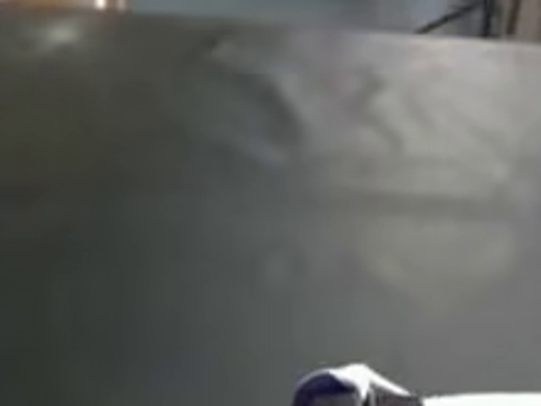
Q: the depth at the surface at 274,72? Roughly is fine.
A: Its depth is about 45 cm.
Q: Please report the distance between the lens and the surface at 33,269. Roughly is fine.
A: Its depth is about 30 cm.
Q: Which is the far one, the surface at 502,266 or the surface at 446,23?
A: The surface at 446,23 is farther.
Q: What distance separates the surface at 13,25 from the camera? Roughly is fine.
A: Depth: 49 cm.
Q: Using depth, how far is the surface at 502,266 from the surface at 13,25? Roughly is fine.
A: Roughly 33 cm in a straight line.
